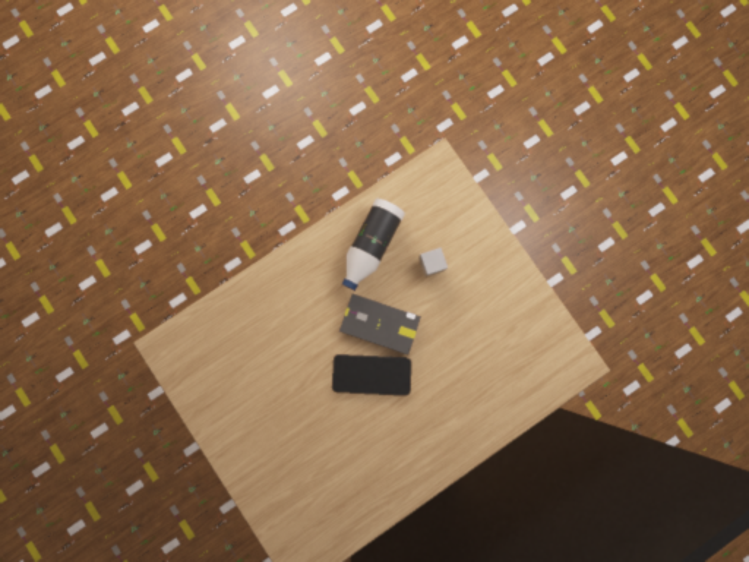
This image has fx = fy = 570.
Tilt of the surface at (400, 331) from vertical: 90°
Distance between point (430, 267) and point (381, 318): 139mm
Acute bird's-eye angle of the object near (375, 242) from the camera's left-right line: 63°
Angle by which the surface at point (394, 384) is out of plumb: 90°
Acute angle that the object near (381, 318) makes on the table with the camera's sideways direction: 19°
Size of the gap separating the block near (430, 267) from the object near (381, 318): 78mm
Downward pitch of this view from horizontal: 84°
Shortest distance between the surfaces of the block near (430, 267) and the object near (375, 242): 62mm
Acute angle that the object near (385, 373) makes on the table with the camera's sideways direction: 3°
